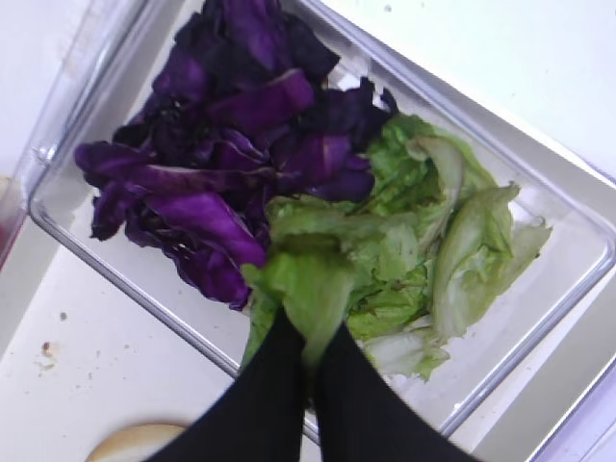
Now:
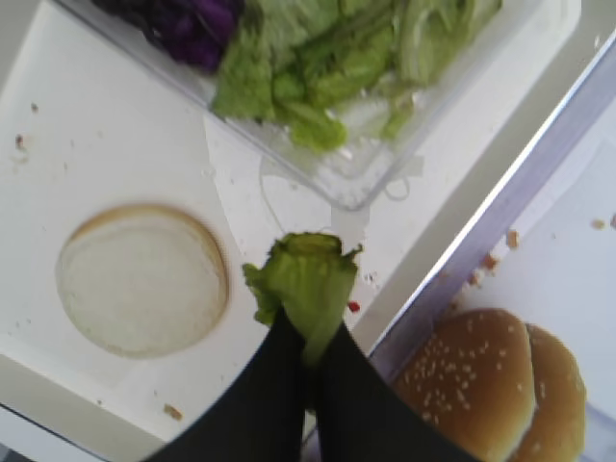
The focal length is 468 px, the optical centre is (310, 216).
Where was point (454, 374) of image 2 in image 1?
out of view
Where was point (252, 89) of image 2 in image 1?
hidden
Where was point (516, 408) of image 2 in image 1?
out of view
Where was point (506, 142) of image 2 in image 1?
[549, 384]
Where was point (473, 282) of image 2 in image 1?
out of view
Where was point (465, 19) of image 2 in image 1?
[500, 271]
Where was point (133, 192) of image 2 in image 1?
[154, 404]
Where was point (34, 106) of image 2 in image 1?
[63, 315]
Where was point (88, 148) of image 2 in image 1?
[113, 358]
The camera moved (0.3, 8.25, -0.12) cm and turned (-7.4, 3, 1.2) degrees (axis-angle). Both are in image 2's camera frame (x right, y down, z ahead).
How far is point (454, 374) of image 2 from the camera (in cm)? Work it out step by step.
Same point in image 1: out of view, so can't triangulate
Depth by eye ≈ 19.7 cm
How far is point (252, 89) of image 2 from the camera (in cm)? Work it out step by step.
Same point in image 1: hidden, so can't triangulate
Depth by eye ≈ 20.3 cm
